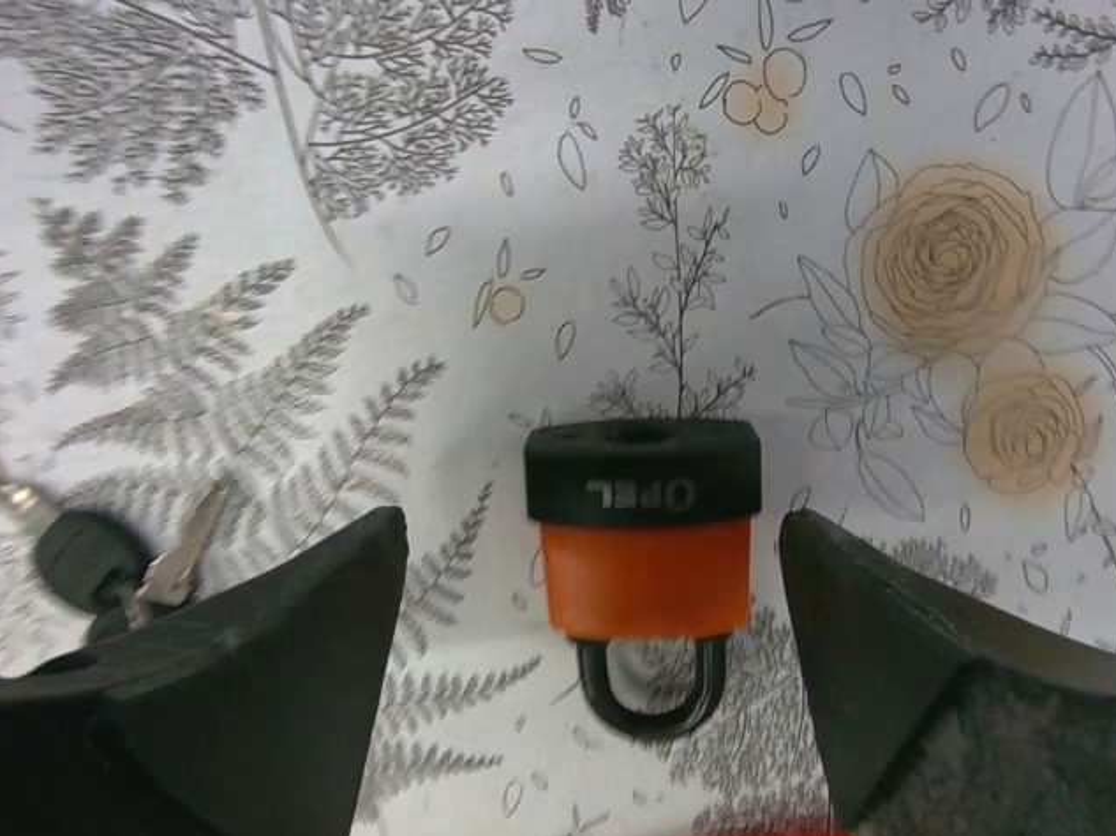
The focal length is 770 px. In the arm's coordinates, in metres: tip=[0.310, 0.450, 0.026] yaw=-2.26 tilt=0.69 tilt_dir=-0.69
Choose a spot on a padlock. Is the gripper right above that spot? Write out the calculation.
Padlock: pixel (644, 485)
Where the gripper would land: (593, 525)
Gap right in the picture: about 0.009 m
Gap up in the picture: about 0.009 m
Picture right, in the arm's axes = (cos(yaw), sin(yaw)) = (cos(-2.26), sin(-2.26)) = (-0.636, -0.772)
Picture up, in the arm's axes = (-sin(yaw), cos(yaw)) = (0.772, -0.636)
Move = gap right * picture right + gap up * picture up = 0.009 * (-0.636, -0.772) + 0.009 * (0.772, -0.636) = (0.001, -0.013) m
Goal = tip + move = (0.310, 0.450) + (0.001, -0.013) = (0.311, 0.437) m
Length of the move = sqrt(0.001^2 + (-0.013)^2) = 0.013 m
Lined up (within 0.02 m)? 0.013 < 0.02, so yes
